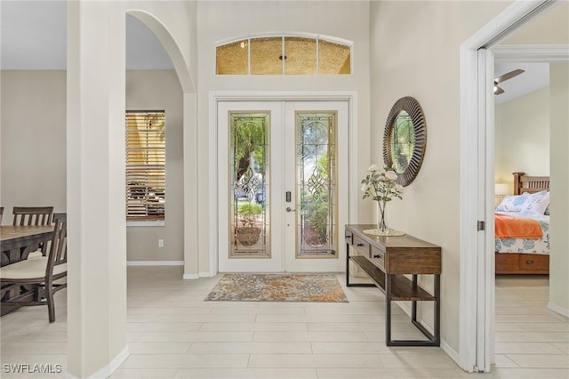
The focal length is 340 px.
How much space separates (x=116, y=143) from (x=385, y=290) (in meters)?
2.22

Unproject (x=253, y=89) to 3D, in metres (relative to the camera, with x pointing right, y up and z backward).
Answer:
(-0.41, 1.33, -4.48)

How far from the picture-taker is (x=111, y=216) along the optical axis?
7.16 ft

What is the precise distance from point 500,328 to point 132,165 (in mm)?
5008

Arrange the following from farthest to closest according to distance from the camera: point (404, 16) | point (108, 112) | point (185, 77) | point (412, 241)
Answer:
point (185, 77) → point (404, 16) → point (412, 241) → point (108, 112)

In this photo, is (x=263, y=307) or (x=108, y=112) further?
(x=263, y=307)

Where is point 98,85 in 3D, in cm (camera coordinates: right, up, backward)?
(-115, 64, -209)

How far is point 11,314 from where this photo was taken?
10.1 feet

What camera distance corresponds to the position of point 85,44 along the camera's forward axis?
6.59 feet

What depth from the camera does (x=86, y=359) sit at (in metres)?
2.02

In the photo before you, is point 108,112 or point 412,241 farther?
point 412,241

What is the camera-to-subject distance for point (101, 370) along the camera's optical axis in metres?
2.09

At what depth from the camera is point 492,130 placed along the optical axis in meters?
2.13

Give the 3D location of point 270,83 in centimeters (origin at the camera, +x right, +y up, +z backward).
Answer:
(-18, 141, -448)

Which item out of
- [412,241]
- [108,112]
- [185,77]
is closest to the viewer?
[108,112]

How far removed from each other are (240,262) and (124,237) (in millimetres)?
2415

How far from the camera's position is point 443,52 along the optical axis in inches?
97.3

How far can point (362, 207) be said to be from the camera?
14.8 feet

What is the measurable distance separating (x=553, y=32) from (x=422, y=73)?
34.1 inches

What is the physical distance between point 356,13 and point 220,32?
1.83 m

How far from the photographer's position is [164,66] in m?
5.01

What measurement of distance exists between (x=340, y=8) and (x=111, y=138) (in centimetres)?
361

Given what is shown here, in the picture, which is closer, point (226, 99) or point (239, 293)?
point (239, 293)
